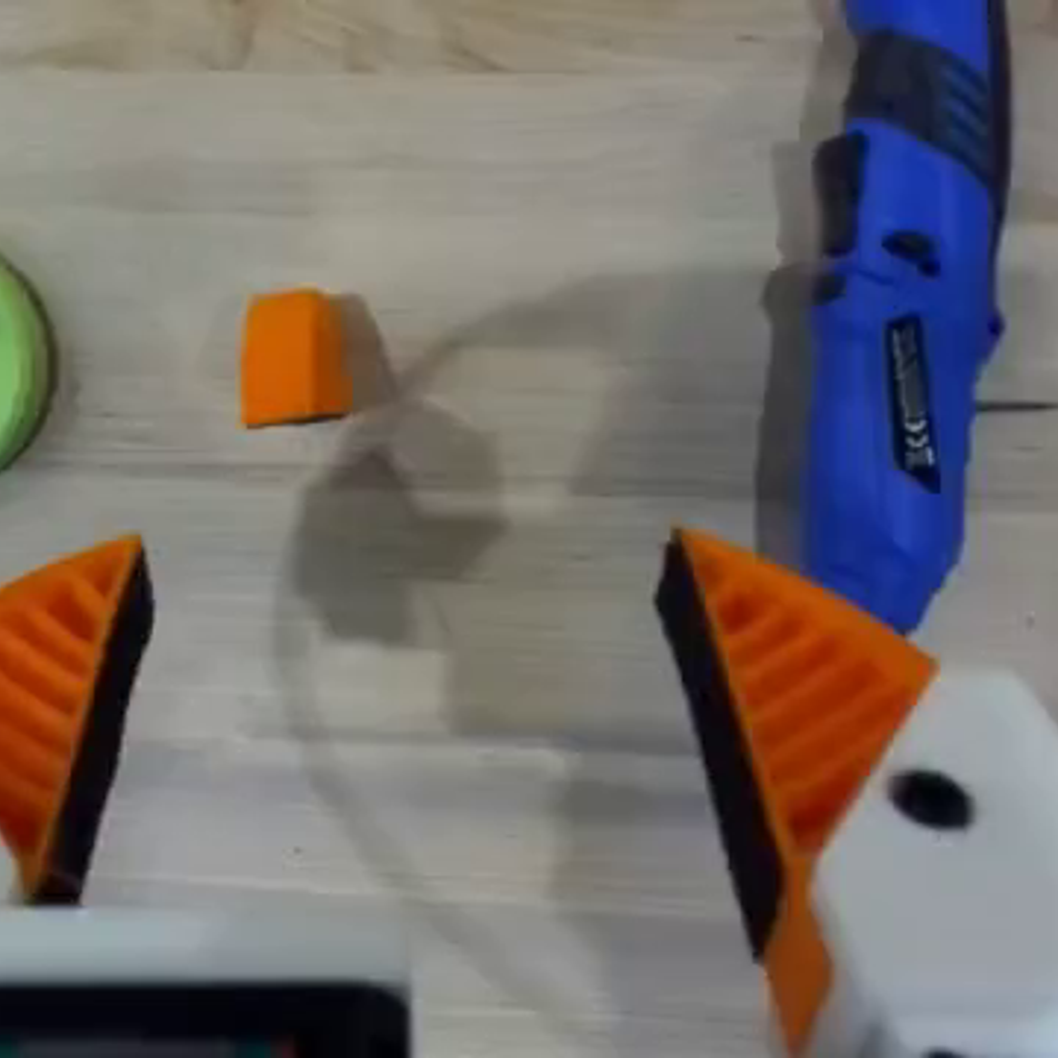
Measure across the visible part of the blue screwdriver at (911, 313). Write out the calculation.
Actual span ≈ 5.4 cm
Endpoints: (810, 308), (1000, 318)
Apparent span = √((1000 - 810)² + (318 - 308)²) = 190 px
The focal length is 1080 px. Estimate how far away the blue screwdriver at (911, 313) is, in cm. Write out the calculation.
Distance = focal length · actual span / apparent span = 1080 · 5.4 / 190 = 30.7 cm
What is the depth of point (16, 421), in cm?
35.7
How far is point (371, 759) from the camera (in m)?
0.379
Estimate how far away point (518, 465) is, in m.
0.364
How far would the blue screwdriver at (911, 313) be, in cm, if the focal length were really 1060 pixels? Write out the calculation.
Distance = focal length · actual span / apparent span = 1060 · 5.4 / 190 = 30.1 cm
